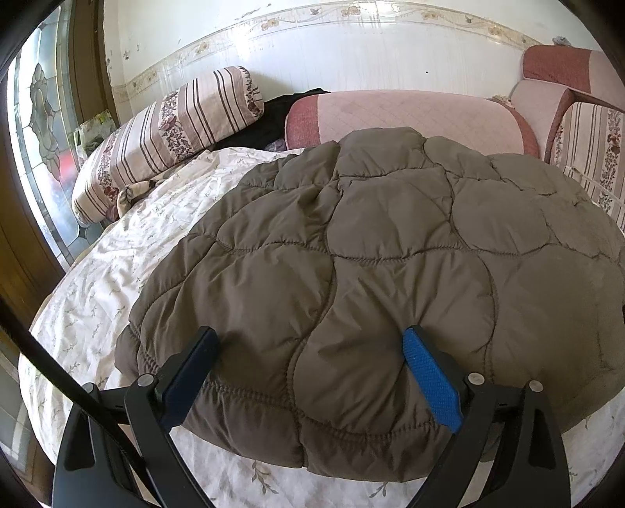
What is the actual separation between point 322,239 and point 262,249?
0.038 meters

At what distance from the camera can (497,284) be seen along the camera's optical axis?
0.093 meters

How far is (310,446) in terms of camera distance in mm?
77

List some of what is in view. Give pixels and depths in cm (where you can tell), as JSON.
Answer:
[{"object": "coat", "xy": [352, 242], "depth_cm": 13.5}, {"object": "striped pillow", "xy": [168, 133], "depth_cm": 52.8}, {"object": "glass door", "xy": [43, 129]}, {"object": "pink bolster", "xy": [410, 113], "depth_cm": 50.9}]

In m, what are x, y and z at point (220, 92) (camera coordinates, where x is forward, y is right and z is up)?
(0.512, -0.250, 0.470)

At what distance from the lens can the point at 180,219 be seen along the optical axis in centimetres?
43.4

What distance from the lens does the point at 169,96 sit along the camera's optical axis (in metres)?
0.583

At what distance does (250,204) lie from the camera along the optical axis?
0.206m

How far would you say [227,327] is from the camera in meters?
0.108

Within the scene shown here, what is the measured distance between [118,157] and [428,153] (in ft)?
2.678

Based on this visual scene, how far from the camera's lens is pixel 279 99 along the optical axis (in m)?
0.685

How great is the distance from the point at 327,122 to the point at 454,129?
35.1cm

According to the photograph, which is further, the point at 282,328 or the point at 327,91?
the point at 327,91

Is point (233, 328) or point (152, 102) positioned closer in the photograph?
point (233, 328)

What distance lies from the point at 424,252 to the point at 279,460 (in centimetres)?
12.6

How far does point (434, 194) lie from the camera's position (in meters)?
0.154

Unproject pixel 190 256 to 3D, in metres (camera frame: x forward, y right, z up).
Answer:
(0.159, -0.087, 0.003)
